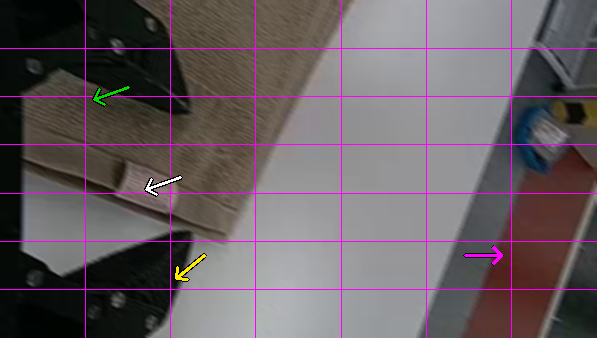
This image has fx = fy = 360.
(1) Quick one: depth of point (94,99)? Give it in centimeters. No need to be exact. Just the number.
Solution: 17
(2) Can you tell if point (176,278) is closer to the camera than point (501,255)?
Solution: yes
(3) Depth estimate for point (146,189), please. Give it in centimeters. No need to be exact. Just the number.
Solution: 18
